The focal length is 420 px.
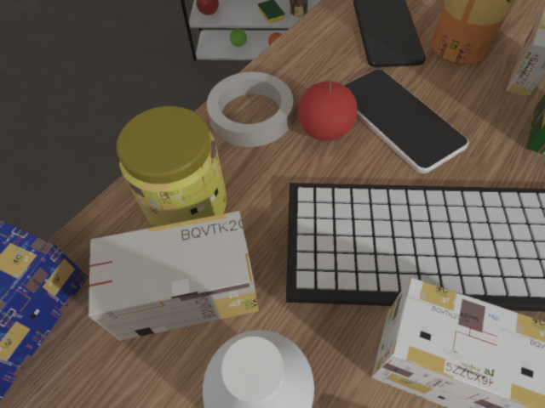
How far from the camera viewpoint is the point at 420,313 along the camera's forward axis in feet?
0.983

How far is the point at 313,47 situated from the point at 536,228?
366mm

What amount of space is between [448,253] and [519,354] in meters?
0.126

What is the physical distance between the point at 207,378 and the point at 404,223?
0.255 metres

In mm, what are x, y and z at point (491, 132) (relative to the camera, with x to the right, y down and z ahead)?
(261, -86, 499)

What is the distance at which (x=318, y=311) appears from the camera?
38.7 cm

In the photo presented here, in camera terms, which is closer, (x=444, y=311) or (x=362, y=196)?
(x=444, y=311)

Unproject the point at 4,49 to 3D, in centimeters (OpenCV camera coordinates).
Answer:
(-110.2, -63.6, 172.4)

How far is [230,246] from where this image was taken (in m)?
0.344

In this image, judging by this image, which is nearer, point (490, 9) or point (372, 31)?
point (490, 9)

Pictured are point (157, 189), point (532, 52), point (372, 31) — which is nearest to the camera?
point (157, 189)

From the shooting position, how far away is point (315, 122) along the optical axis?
0.458 metres

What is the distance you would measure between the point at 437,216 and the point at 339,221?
0.322 feet

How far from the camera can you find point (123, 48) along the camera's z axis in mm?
1707

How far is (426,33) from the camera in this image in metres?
0.602

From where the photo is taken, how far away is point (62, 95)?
156.7 cm

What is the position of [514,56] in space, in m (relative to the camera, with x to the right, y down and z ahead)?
(0.330, -0.201, 0.571)

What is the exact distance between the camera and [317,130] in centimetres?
46.3

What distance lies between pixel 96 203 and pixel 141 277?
0.166 meters

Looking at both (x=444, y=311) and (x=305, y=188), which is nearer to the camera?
(x=444, y=311)

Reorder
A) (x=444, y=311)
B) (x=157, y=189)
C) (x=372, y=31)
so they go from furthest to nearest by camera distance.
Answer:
(x=372, y=31) → (x=157, y=189) → (x=444, y=311)

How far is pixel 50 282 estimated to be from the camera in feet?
1.187

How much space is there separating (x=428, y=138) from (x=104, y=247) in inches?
14.42
